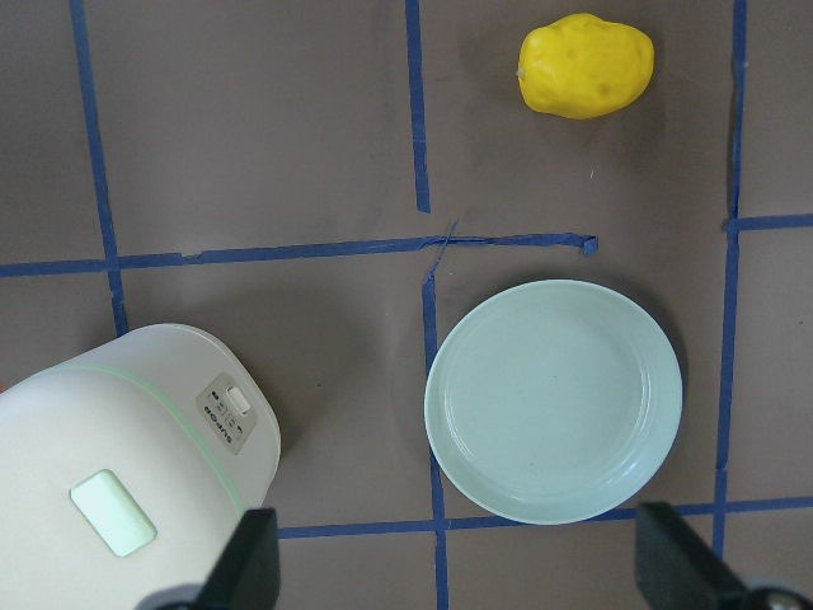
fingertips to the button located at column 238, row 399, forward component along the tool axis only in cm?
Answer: 23.8 centimetres
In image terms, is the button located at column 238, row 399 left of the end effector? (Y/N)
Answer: Y
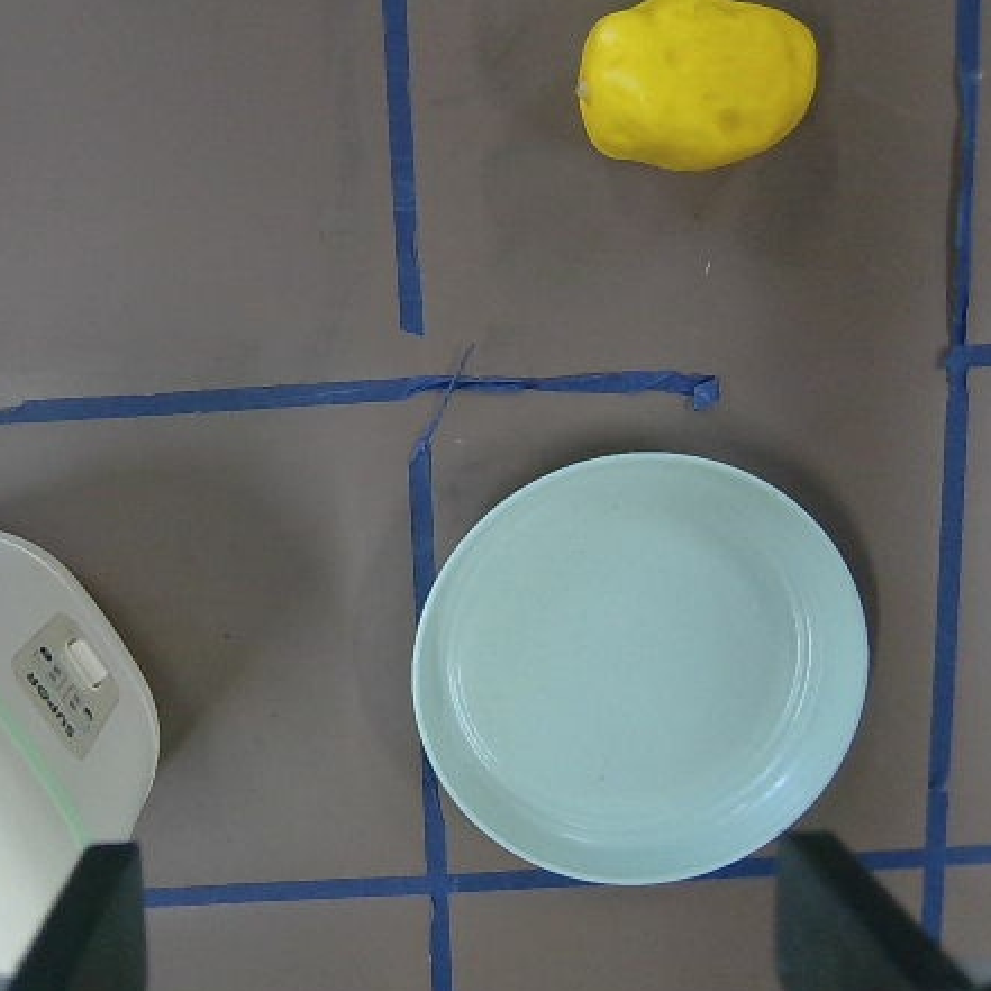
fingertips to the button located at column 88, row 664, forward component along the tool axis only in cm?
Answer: 24.1 centimetres
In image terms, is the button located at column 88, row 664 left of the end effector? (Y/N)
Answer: Y
